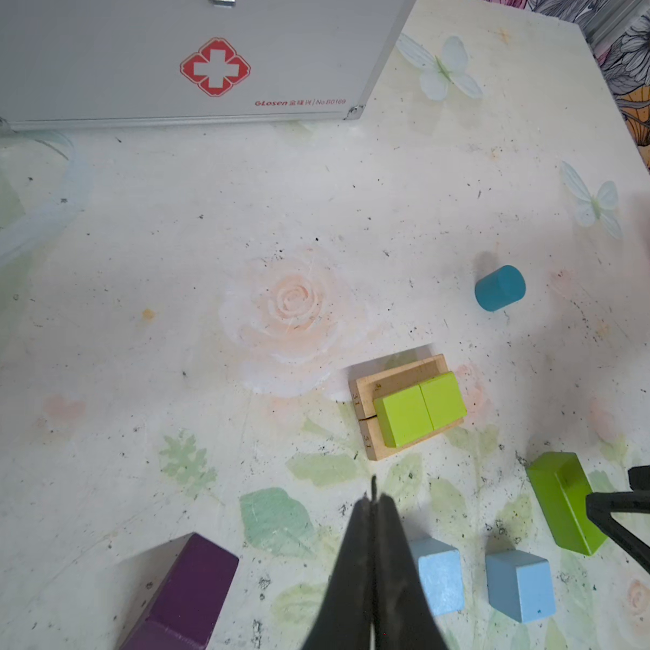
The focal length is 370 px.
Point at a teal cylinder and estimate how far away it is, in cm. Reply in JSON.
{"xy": [500, 287], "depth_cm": 30.1}
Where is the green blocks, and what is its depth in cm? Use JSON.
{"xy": [417, 408], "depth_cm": 23.8}
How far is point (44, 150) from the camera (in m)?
0.217
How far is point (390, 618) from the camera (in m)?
0.060
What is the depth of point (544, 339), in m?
0.349
